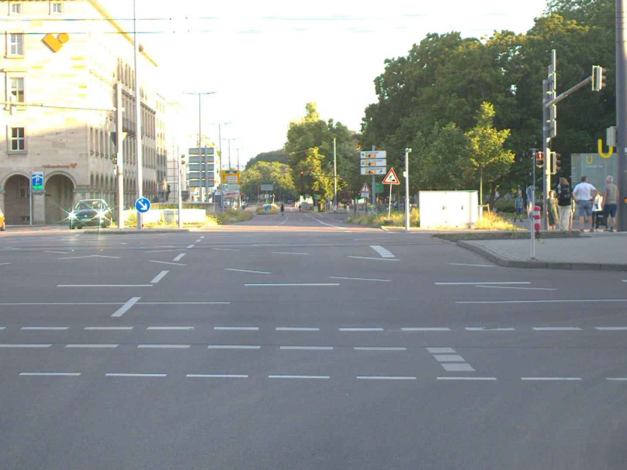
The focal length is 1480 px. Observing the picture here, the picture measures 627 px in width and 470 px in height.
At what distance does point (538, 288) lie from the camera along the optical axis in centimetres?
2182

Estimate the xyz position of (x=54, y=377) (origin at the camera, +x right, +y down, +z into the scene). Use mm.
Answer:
(-2136, 1168, 12209)

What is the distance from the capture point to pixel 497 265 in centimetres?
2685

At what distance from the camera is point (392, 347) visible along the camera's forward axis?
1494cm

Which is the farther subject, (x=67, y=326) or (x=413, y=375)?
(x=67, y=326)

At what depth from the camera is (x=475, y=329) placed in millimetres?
16505

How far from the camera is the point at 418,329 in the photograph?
16.5 m

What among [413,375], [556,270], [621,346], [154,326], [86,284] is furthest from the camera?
[556,270]

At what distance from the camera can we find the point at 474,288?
72.9 ft

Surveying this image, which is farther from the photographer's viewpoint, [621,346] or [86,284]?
[86,284]

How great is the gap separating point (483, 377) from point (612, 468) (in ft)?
12.7

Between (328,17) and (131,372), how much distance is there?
2452 centimetres

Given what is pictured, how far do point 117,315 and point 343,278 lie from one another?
23.6ft

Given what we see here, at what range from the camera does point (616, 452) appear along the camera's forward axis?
9.21 metres

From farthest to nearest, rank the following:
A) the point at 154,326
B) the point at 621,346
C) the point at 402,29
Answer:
the point at 402,29 > the point at 154,326 > the point at 621,346

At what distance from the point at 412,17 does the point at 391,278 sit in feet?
44.7

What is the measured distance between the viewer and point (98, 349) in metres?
14.5

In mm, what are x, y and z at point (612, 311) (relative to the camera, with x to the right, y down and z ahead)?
(3659, 933, 18234)

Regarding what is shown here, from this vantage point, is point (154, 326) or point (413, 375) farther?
point (154, 326)

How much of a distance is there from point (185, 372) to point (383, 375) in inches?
66.6

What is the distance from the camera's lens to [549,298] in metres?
20.3

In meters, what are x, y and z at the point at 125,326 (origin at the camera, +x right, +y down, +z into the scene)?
(-2.13, 1.03, 16.81)

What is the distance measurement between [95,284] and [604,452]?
15.0 m
